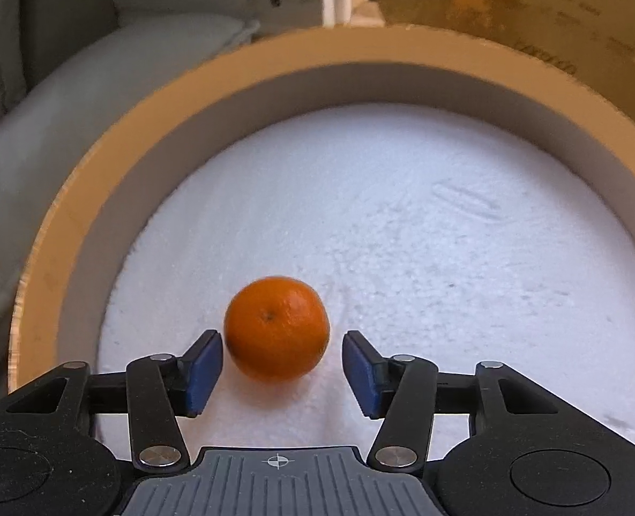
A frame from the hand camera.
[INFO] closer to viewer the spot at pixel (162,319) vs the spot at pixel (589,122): spot at pixel (162,319)
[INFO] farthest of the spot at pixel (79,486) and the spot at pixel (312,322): spot at pixel (312,322)
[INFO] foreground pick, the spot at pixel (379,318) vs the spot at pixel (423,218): spot at pixel (379,318)
